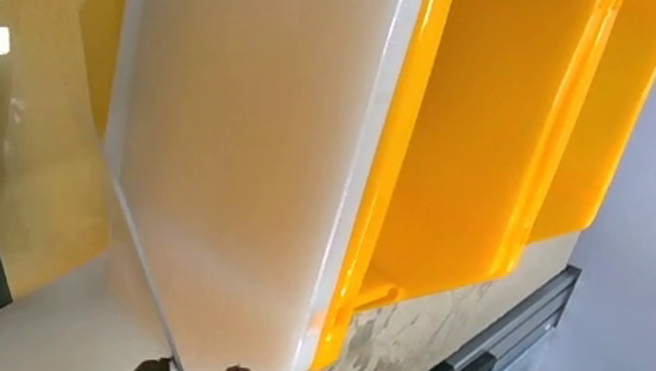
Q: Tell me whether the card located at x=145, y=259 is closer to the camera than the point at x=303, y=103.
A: no
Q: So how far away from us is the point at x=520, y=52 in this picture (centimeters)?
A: roughly 25.9 cm
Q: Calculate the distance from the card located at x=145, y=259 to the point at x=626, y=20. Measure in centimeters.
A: roughly 26.3 cm
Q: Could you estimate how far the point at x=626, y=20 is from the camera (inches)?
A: roughly 13.9 in
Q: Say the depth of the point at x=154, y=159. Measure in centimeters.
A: roughly 19.3 cm
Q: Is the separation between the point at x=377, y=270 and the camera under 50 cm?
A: yes
